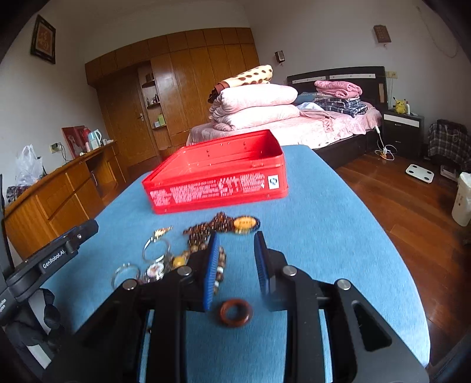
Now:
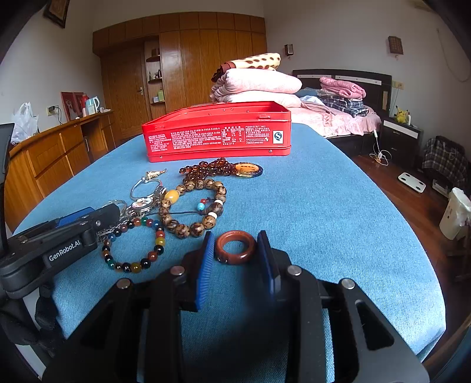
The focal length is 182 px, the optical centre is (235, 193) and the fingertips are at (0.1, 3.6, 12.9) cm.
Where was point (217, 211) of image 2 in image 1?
[219, 279]
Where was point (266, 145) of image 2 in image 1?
[263, 191]
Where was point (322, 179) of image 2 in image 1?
[318, 226]
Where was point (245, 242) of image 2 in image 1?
[243, 308]
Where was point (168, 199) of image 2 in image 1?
[176, 265]
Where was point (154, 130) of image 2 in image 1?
[155, 186]
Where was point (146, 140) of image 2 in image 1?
[148, 195]
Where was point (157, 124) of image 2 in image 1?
[156, 181]
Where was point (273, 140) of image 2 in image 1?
[269, 186]
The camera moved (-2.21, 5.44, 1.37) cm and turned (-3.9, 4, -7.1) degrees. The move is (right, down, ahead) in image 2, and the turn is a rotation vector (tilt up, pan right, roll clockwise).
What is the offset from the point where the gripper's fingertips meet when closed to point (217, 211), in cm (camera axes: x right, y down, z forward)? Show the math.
In image 1: (219, 279)
Lens distortion: too large to triangulate
Depth by eye ≈ 15.1 cm
Right of the camera = (x − centre x) × depth ÷ focal length = (217 − 235) × 15.1 ÷ 182 = -1.5 cm
Down from the camera = (y − centre y) × depth ÷ focal length = (211 − 193) × 15.1 ÷ 182 = 1.5 cm
Offset = (right, down, depth) − fingertips = (-1.5, 1.5, 15.1) − (0.1, 3.6, 12.9) = (-1.6, -2.1, 2.2) cm
If I closed now, would that point be between the fingertips? no
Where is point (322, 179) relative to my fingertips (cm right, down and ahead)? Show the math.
In image 1: (318, 226)
Lens distortion: too large to triangulate
Depth by eye ≈ 20.0 cm
Right of the camera ≈ 10.4 cm
Down from the camera ≈ -1.7 cm
Offset = (right, down, depth) − fingertips = (10.4, -1.7, 20.0) − (0.1, 3.6, 12.9) = (10.3, -5.3, 7.1) cm
If I closed now, would that point be between the fingertips? no
